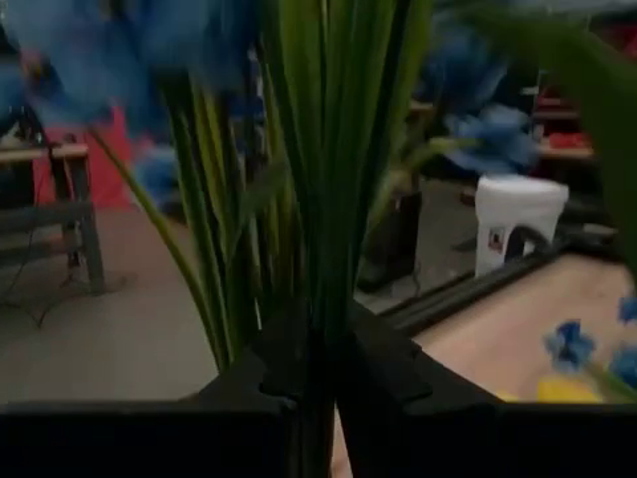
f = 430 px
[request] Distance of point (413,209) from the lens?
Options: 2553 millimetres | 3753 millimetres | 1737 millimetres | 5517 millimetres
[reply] 2553 millimetres
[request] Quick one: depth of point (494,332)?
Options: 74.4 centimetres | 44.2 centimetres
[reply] 44.2 centimetres
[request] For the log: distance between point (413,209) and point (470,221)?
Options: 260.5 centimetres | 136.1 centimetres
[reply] 136.1 centimetres
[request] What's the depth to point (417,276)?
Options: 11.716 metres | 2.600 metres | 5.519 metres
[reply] 2.600 metres
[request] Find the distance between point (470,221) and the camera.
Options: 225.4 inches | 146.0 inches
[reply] 146.0 inches
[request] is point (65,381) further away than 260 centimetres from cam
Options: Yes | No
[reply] No
